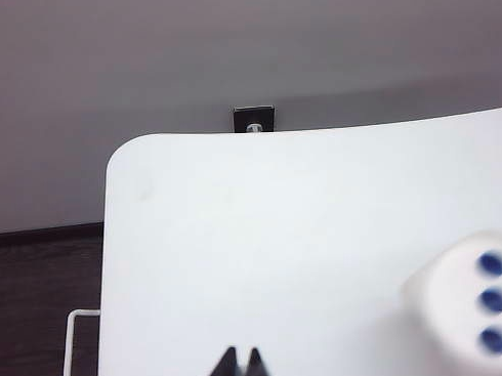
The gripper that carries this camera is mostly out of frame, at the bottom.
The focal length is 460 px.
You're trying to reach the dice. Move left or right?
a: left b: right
b
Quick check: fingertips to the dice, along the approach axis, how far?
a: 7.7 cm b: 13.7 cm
b
